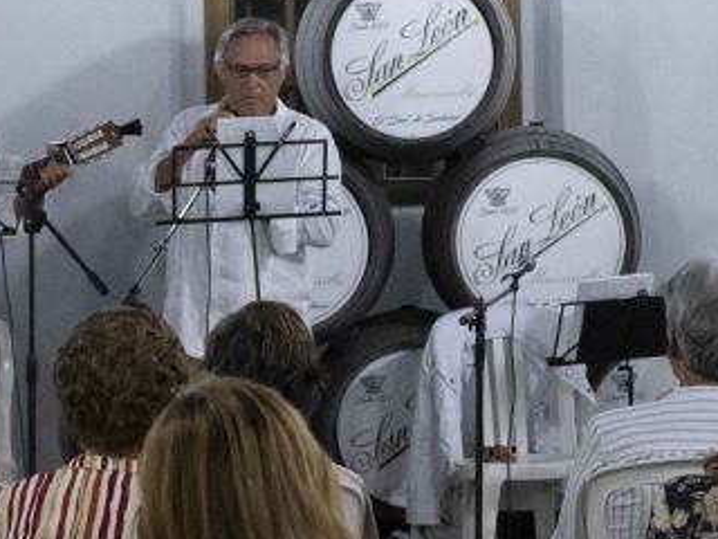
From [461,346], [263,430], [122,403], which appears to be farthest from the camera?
[461,346]

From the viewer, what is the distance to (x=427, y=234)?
27.2 ft

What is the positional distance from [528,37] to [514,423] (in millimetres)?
1580

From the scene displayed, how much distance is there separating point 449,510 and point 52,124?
6.21 ft

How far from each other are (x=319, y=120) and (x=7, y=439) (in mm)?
1440

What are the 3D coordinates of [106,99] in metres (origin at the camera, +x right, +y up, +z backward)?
(-0.84, 0.56, -8.68)

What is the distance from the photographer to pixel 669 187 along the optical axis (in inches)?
345

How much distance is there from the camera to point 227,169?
7.48 metres

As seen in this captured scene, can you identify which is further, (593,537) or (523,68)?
(523,68)

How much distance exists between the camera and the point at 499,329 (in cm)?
797

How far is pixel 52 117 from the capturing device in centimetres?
867

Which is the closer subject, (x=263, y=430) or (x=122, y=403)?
(x=263, y=430)

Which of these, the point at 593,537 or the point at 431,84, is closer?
the point at 593,537

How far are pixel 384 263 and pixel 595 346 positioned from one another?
1408 mm

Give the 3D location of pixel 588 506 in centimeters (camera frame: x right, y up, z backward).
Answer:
(38, -39, -425)

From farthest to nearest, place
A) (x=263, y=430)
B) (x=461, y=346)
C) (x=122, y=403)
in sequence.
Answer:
(x=461, y=346)
(x=122, y=403)
(x=263, y=430)

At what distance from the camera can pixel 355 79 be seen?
8.14 metres

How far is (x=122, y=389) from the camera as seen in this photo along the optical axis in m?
4.01

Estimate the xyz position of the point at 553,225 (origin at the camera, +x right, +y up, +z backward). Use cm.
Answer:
(61, 14, -817)

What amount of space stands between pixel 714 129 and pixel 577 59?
52cm

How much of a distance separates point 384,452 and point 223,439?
17.8ft

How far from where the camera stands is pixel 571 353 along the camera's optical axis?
744 centimetres

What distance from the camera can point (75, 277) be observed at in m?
8.72
